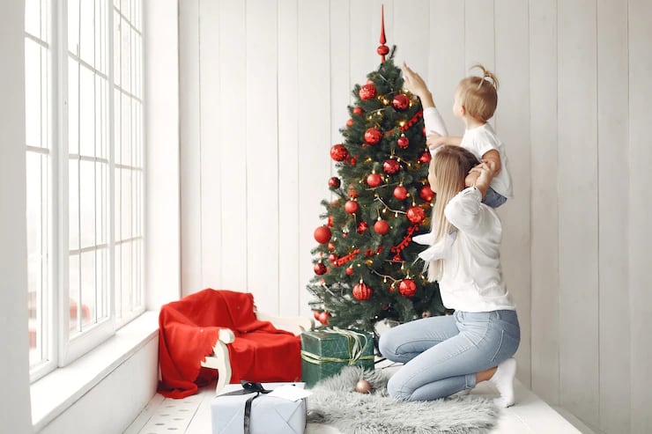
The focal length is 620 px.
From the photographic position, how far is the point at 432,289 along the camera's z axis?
2.97m

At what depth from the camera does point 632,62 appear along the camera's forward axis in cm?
356

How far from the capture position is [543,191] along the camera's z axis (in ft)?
11.8

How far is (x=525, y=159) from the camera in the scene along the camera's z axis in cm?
358

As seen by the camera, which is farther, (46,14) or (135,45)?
(135,45)

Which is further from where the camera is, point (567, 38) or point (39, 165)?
point (567, 38)

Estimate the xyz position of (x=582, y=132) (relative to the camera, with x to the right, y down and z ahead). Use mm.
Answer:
(1483, -488, 3574)

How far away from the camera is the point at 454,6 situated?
358 centimetres

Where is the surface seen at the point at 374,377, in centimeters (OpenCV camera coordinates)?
(22, 73, 280)

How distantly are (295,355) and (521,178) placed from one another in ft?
5.42

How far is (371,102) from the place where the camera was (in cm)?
297

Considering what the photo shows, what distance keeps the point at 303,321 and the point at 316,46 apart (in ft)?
5.20

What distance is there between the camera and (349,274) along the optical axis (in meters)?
2.93

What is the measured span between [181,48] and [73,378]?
2.15m

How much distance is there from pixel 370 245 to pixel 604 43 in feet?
6.30

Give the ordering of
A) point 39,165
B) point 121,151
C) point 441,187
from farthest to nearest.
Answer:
point 121,151 > point 441,187 > point 39,165

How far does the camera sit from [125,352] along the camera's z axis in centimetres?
254

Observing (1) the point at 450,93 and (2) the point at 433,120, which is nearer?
(2) the point at 433,120

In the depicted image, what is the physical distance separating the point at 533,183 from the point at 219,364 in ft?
6.69

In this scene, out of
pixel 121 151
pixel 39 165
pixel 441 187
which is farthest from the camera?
pixel 121 151

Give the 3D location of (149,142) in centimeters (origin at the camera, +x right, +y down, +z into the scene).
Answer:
(-102, -43, 356)

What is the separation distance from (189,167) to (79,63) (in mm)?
1248

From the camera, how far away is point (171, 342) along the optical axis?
3012mm
